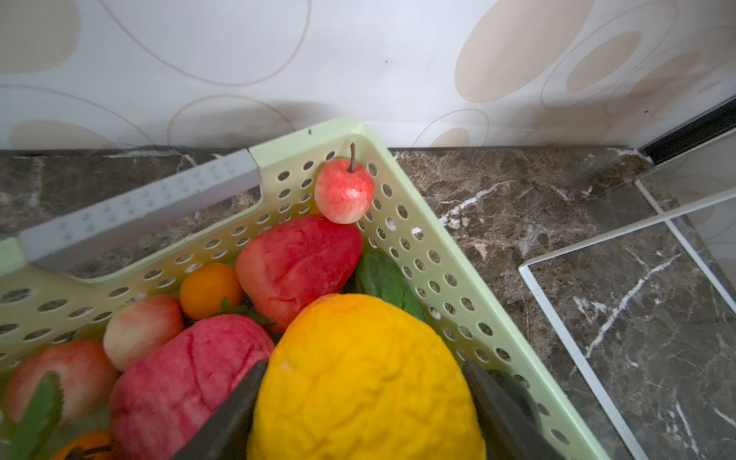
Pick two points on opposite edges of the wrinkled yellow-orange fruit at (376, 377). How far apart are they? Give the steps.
Physical span ~ 5.7 cm
Opposite edges: (264, 377), (464, 377)
Apparent span = 464 - 264 = 200 px
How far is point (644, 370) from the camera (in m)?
0.252
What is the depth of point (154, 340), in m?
0.128
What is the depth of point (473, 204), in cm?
26.4
